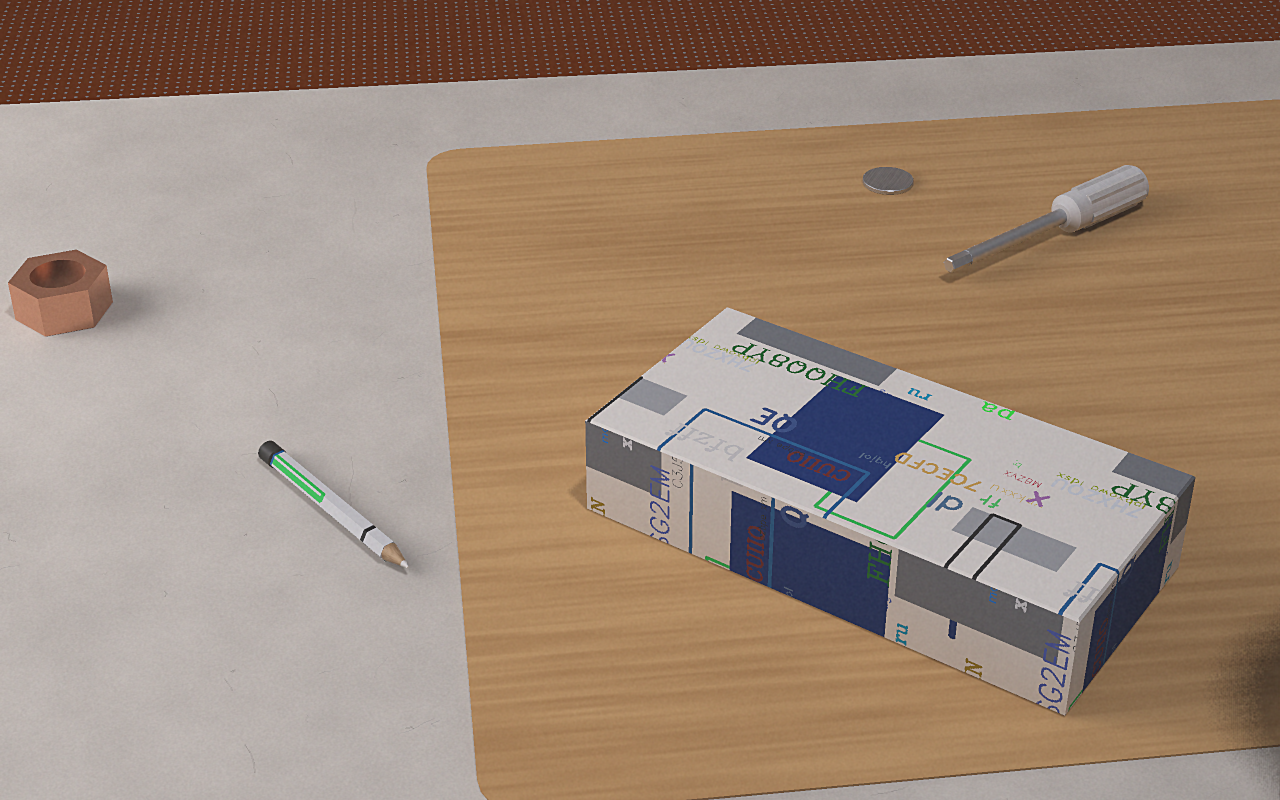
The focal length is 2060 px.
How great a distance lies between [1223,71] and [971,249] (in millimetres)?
235

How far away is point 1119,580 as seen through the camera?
60.7 centimetres

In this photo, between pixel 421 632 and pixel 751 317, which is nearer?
pixel 421 632

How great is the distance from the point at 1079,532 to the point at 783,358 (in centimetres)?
12.7

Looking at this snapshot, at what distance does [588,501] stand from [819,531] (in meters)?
0.092

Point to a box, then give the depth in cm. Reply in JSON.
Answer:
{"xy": [892, 503], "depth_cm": 63.0}

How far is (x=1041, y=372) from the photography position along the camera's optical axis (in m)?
0.757

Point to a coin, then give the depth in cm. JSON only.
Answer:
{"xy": [888, 180], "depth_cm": 87.3}

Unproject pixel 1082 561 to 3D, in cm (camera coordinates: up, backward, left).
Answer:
(-4.8, -60.7, -13.1)

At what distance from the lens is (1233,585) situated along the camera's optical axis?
656mm

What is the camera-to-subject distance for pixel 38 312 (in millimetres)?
774

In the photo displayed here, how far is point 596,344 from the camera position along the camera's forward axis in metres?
0.773

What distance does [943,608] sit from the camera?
0.614 meters

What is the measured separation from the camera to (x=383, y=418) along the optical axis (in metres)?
0.735

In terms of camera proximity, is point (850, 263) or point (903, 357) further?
point (850, 263)

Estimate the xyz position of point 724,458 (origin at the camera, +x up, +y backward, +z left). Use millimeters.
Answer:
(-18, -650, -27)

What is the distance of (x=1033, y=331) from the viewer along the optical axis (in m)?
0.779

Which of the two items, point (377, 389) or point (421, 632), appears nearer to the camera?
point (421, 632)

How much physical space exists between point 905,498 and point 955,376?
0.133m
